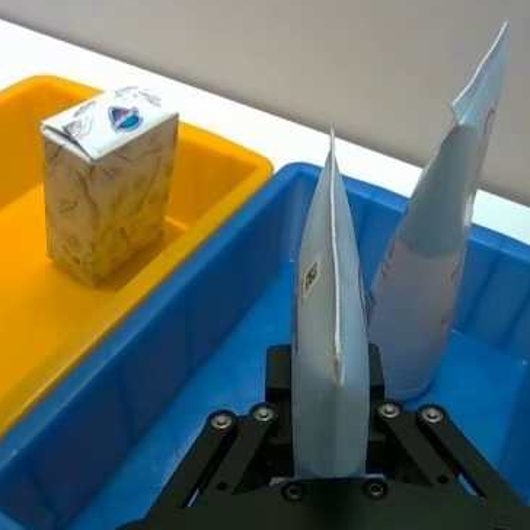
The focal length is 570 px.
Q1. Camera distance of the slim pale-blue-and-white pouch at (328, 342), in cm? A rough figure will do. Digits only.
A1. 13

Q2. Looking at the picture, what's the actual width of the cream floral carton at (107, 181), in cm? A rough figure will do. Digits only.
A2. 6

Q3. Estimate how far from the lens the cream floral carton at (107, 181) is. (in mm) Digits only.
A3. 256

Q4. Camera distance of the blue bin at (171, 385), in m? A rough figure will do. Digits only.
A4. 0.26

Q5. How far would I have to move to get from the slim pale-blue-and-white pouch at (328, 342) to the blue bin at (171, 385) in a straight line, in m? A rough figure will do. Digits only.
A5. 0.14

